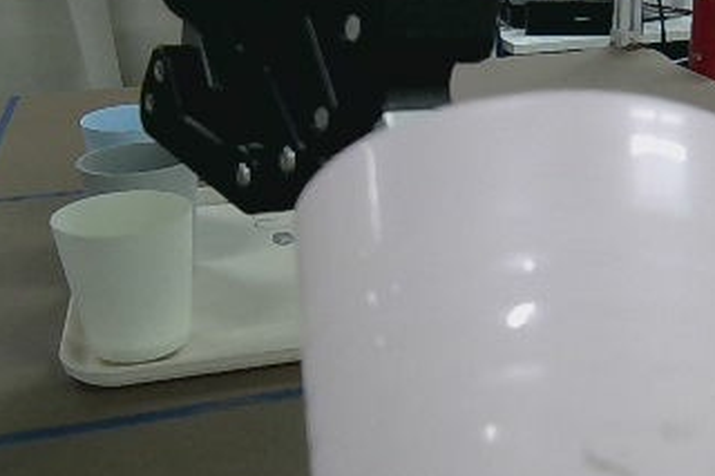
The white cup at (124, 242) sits 55.5 cm from the camera.
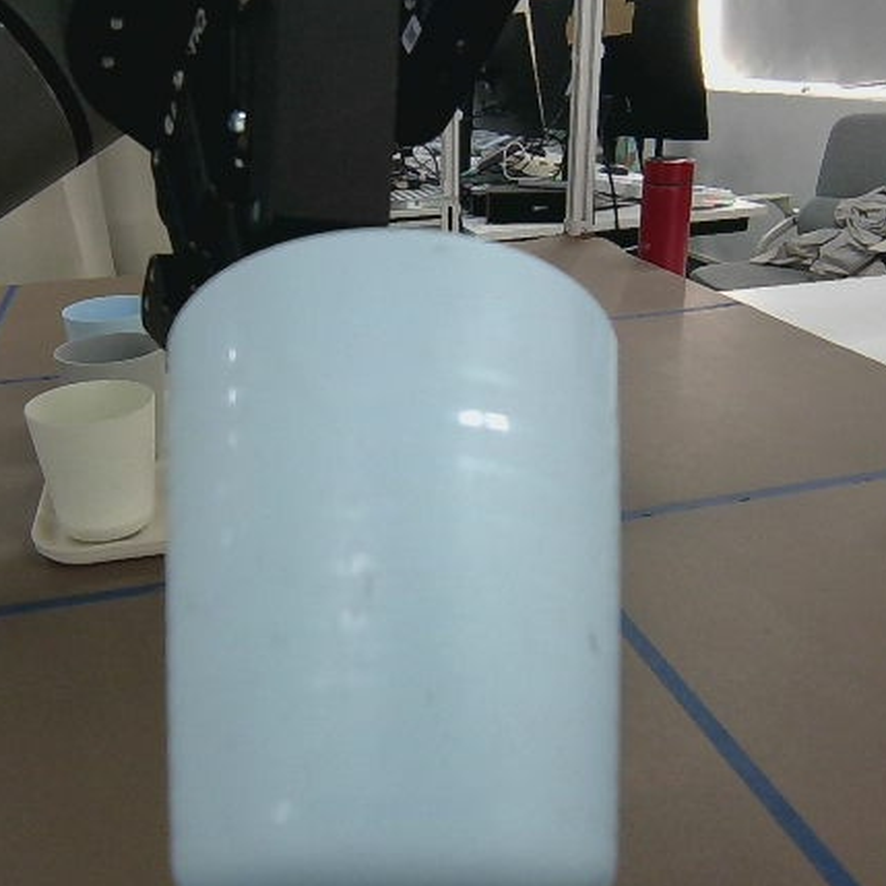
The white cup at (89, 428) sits 54.8 cm from the camera.
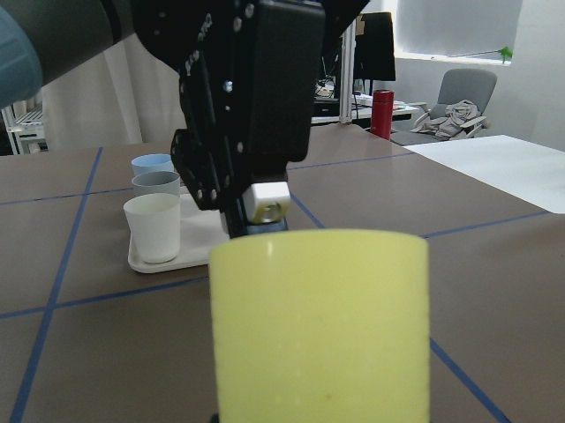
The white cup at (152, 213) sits 54.2 cm from the camera.
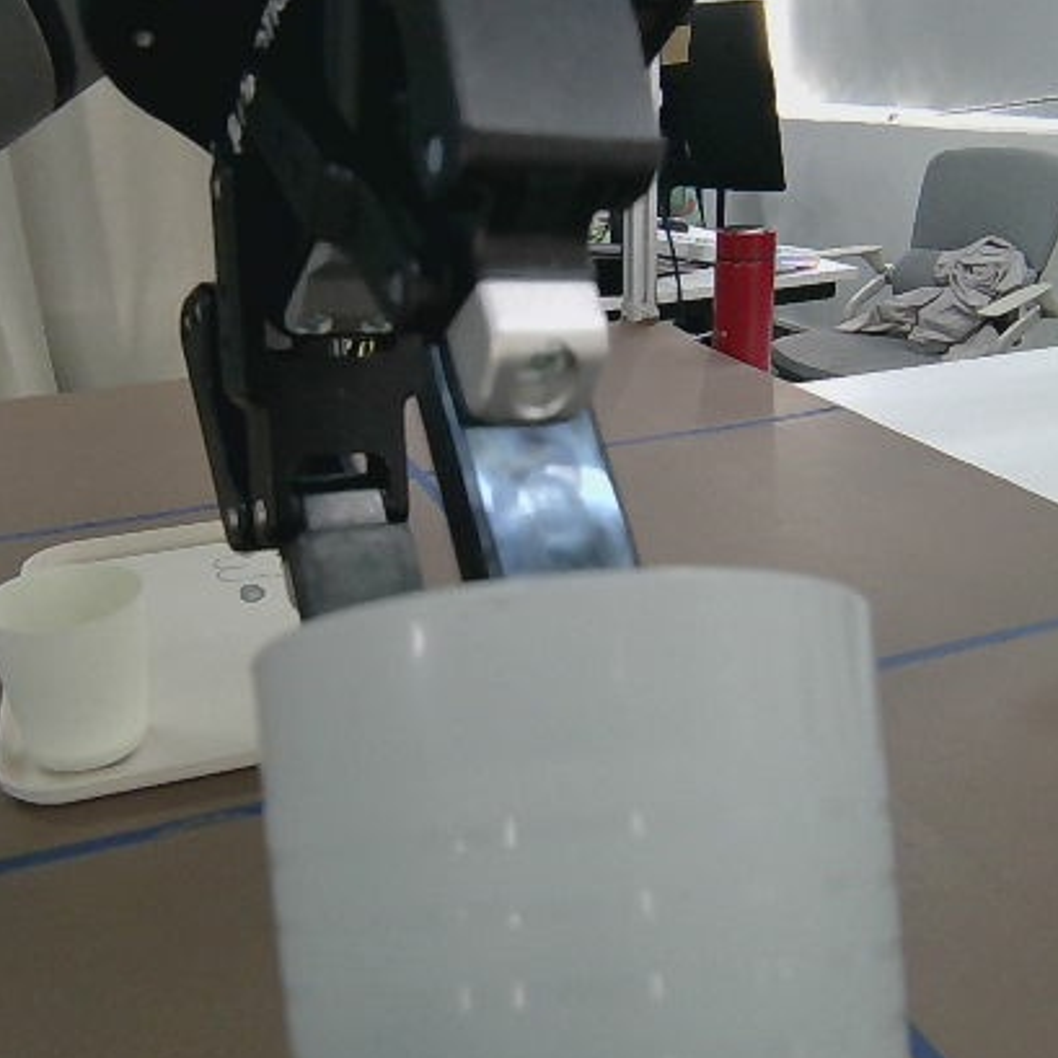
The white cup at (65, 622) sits 59.3 cm from the camera.
